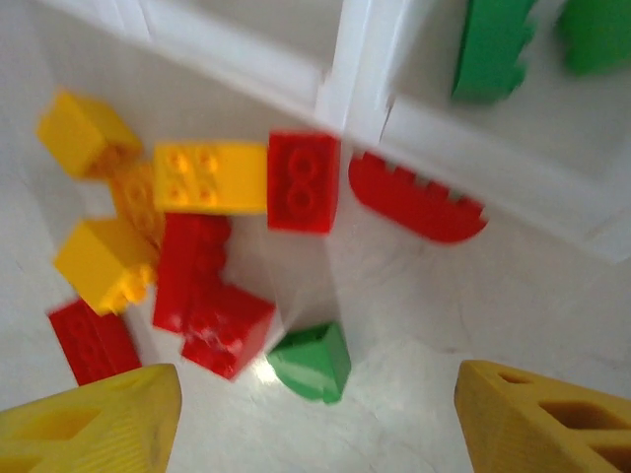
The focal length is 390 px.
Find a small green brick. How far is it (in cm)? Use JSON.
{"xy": [314, 361], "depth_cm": 18.5}
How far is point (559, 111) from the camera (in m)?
0.173
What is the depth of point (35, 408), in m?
0.069
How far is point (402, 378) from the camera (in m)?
0.208
